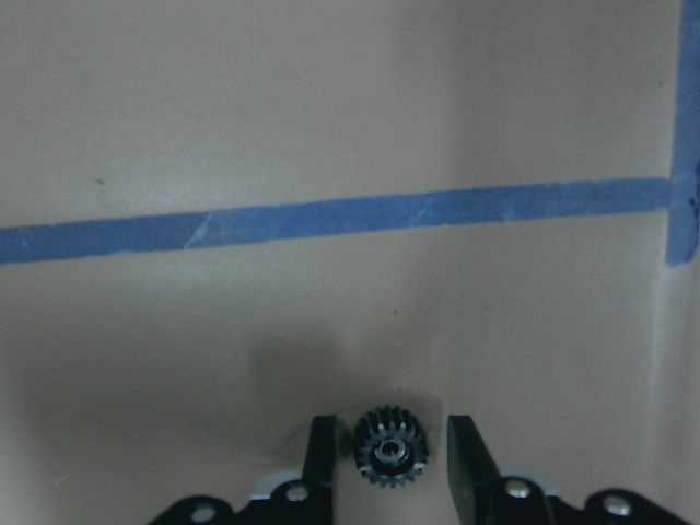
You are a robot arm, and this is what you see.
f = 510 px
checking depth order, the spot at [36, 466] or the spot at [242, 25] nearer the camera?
the spot at [242, 25]
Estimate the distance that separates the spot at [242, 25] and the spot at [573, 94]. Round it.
around 4 inches
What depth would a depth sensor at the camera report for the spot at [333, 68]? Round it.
around 5 inches
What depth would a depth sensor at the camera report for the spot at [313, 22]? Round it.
around 5 inches
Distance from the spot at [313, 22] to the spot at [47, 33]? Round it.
around 3 inches
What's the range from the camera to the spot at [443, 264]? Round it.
around 6 inches
